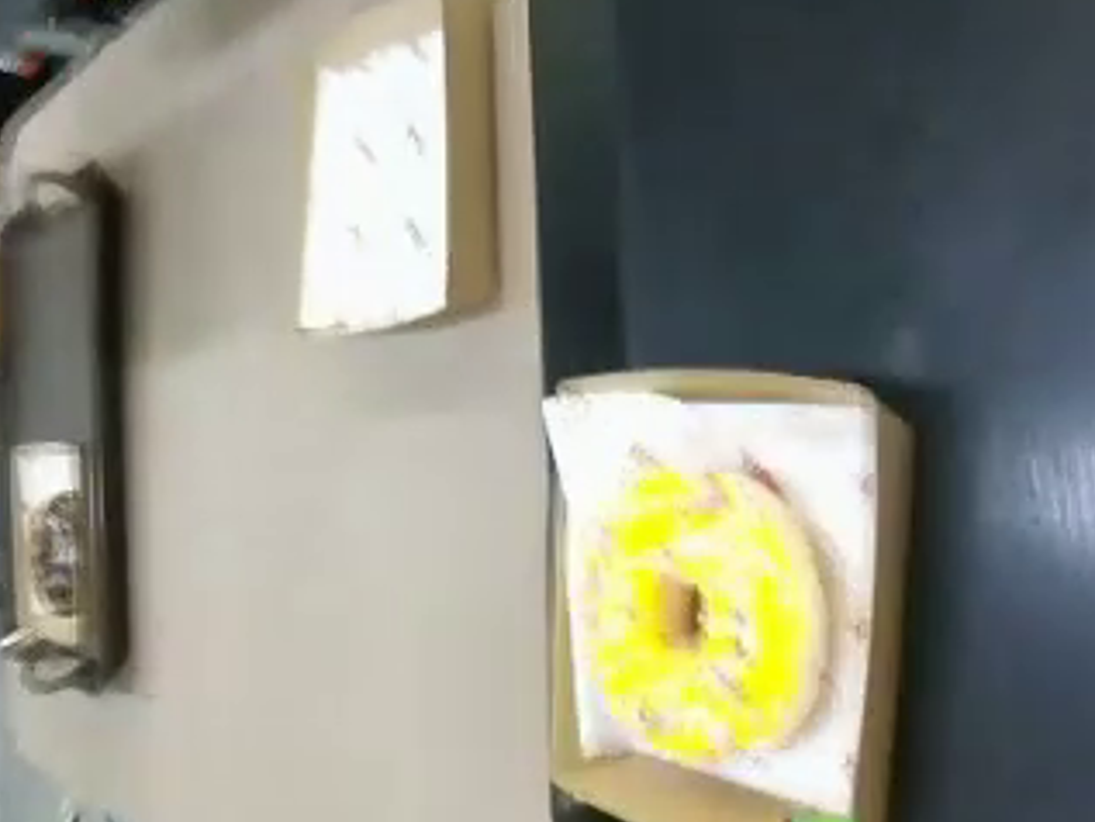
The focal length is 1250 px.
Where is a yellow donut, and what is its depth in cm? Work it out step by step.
Pixel: (706, 592)
Edge pixels: (706, 474), (706, 761)
Apparent size = 761 − 474 = 287 px
Physical size ≈ 8.8 cm
Depth = focal length × physical size / apparent size = 1250 × 8.8 / 287 = 38.3 cm
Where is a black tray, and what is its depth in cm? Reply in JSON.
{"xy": [937, 94], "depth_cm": 33.2}
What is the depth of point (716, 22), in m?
0.401
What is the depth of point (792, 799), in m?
0.351
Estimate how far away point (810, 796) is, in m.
0.347
